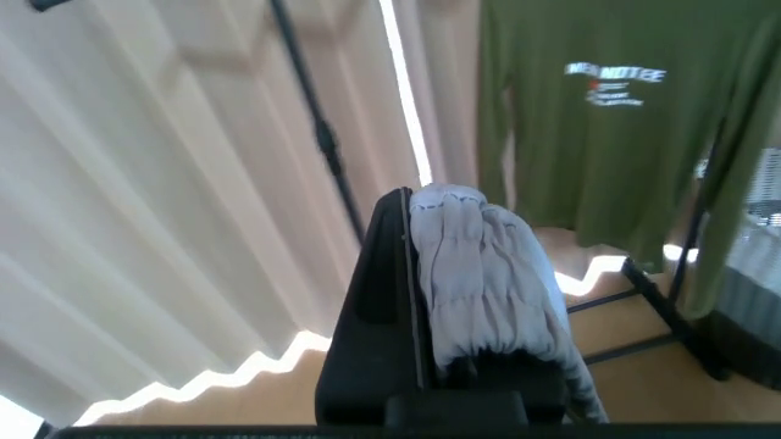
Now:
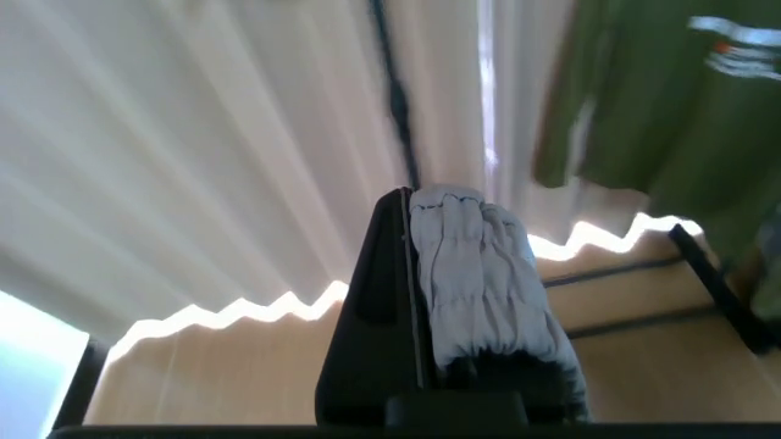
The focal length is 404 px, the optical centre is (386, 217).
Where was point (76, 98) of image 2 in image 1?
[49, 163]
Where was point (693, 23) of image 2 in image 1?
[569, 70]
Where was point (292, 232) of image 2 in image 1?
[257, 289]
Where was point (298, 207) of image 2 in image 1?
[261, 263]
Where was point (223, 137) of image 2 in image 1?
[186, 194]
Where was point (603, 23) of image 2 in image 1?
[503, 75]
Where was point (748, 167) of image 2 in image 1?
[643, 184]
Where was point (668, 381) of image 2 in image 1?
[636, 413]
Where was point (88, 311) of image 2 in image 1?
[47, 390]
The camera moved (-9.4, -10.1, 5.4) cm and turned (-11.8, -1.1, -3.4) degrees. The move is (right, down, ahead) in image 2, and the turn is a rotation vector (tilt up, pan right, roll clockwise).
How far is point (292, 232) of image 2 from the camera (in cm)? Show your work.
Match in image 1: (257, 289)
Lens distortion: small
With the camera's turn undone = (257, 289) rotated by (11.8, 1.1, 3.4) degrees = (266, 198)
Parallax in y = 198 - 232 = -34 px
Pixels from centre = 198 - 217 = -19 px
Depth = (focal length * move down - pixels from centre * move ahead) / parallax = (404 * (-10.1) - (-19) * 5.4) / (-34) = (-4080.4 - (-102.6)) / (-34) = -3977.8 / (-34) = 117.0 cm
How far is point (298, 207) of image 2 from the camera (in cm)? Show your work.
Match in image 1: (261, 263)
Lens distortion: small
With the camera's turn undone = (261, 263) rotated by (11.8, 1.1, 3.4) degrees = (269, 172)
Parallax in y = 172 - 207 = -35 px
Pixels from centre = 172 - 217 = -45 px
Depth = (focal length * move down - pixels from centre * move ahead) / parallax = (404 * (-10.1) - (-45) * 5.4) / (-35) = (-4080.4 - (-243)) / (-35) = -3837.4 / (-35) = 109.6 cm
